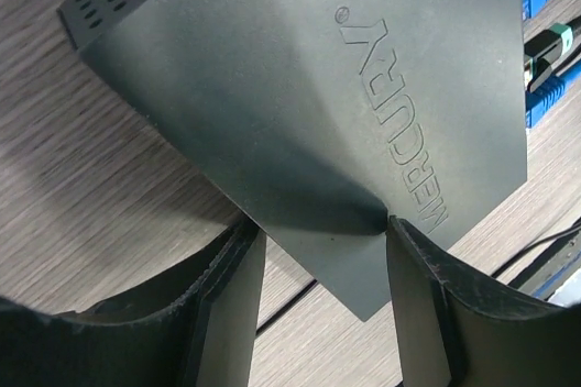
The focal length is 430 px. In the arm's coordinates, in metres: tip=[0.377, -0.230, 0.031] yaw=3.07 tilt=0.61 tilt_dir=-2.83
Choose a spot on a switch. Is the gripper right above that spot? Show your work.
Switch: at (311, 68)
Spot straight below the gripper: (324, 221)
Gap right in the image ≈ -0.012 m
Gap up in the image ≈ 0.064 m
Image right, in the arm's axes = (cos(yaw), sin(yaw)) = (cos(3.07), sin(3.07)) = (-0.997, 0.072)
Image up, in the arm's axes = (-sin(yaw), cos(yaw)) = (-0.072, -0.997)
Move = gap right × image right + gap up × image up = -0.012 × (-0.997, 0.072) + 0.064 × (-0.072, -0.997) = (0.007, -0.065) m
Target = tip + move = (0.377, -0.230) + (0.007, -0.065) = (0.384, -0.295) m
Distance to move = √(0.007² + (-0.065)²) = 0.065 m
Lined up (within 0.02 m)? 0.065 ≥ 0.02, so no
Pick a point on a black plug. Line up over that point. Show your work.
Black plug: at (541, 44)
Spot straight below the gripper: (324, 221)
Gap right in the image ≈ 0.092 m
Gap up in the image ≈ 0.045 m
Image right, in the arm's axes = (cos(yaw), sin(yaw)) = (cos(3.07), sin(3.07)) = (-0.997, 0.072)
Image up, in the arm's axes = (-sin(yaw), cos(yaw)) = (-0.072, -0.997)
Move = gap right × image right + gap up × image up = 0.092 × (-0.997, 0.072) + 0.045 × (-0.072, -0.997) = (-0.095, -0.038) m
Target = tip + move = (0.377, -0.230) + (-0.095, -0.038) = (0.282, -0.268) m
Distance to move = √((-0.095)² + (-0.038)²) = 0.102 m
Lined up before the move (within 0.02 m)? 0.102 ≥ 0.02, so no
